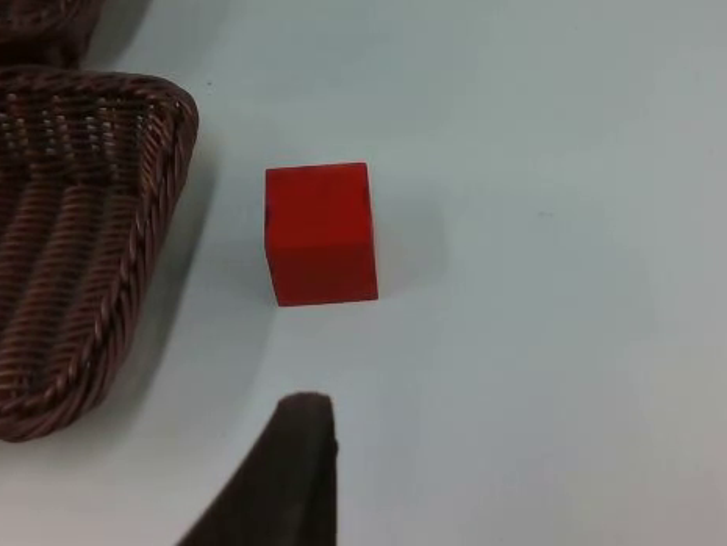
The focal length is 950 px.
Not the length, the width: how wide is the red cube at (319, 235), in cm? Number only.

4.9

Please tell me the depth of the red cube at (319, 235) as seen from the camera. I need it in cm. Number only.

43.2

